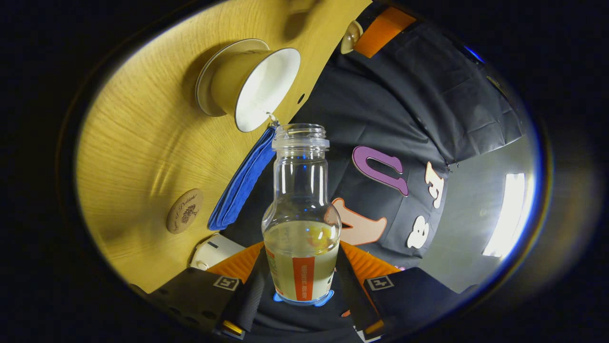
sensor-to-spot at pixel (x=289, y=187) distance	10 centimeters
camera range to the spot at pixel (x=397, y=147)	72 centimeters
direct distance the spot at pixel (x=397, y=147)–the spot at pixel (x=299, y=202)	82 centimeters
